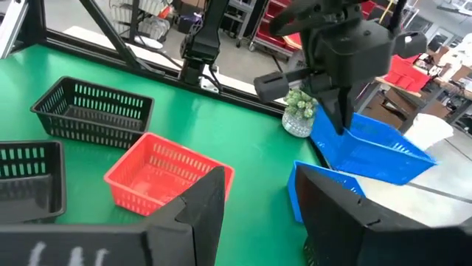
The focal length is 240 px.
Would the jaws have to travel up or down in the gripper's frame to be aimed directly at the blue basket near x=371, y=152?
down
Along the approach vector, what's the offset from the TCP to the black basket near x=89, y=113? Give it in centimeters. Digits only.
31.8
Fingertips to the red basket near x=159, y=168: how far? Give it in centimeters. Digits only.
31.3
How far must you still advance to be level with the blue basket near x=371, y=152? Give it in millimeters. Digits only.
181
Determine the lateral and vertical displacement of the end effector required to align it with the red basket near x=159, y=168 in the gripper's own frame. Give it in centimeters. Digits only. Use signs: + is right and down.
-13.6, 13.2
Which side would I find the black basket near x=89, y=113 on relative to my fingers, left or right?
left
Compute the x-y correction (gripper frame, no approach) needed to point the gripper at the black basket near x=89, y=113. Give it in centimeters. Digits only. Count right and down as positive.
-27.5, 5.8
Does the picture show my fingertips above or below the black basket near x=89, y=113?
below
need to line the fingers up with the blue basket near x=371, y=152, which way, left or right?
right
